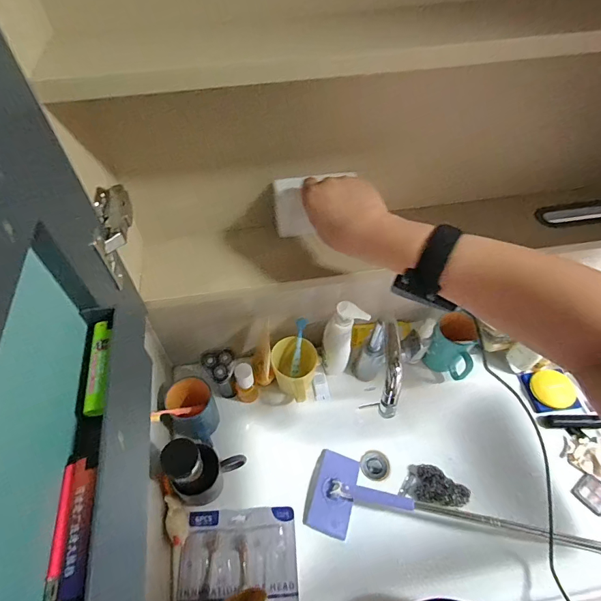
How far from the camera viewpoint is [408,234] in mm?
365

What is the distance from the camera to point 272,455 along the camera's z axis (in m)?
0.769

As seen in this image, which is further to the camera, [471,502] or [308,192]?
[471,502]

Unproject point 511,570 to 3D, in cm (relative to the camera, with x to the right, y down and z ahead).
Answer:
(33.3, 42.9, 60.4)

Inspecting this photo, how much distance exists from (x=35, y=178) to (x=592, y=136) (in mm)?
711

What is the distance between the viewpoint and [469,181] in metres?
0.746

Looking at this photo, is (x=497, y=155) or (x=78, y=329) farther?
(x=497, y=155)

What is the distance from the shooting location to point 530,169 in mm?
672

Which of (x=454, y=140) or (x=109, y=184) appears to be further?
(x=454, y=140)

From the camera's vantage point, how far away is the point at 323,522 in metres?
0.725

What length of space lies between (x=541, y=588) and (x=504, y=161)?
2.226ft

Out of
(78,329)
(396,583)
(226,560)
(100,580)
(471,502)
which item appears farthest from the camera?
(471,502)

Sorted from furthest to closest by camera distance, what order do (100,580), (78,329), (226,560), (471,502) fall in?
1. (471,502)
2. (226,560)
3. (78,329)
4. (100,580)

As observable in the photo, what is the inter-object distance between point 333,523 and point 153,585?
0.339m

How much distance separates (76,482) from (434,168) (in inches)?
29.85

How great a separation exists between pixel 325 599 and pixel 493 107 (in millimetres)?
864

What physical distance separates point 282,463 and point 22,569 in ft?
2.056

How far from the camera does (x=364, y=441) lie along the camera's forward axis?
848 mm

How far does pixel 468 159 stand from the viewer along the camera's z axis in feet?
2.381

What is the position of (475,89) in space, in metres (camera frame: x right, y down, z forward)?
(0.284, -0.343, 0.658)

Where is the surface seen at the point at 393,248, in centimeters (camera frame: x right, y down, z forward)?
(8.6, -4.7, 36.7)

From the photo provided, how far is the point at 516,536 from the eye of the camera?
641 mm

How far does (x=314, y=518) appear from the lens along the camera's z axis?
73.0 cm
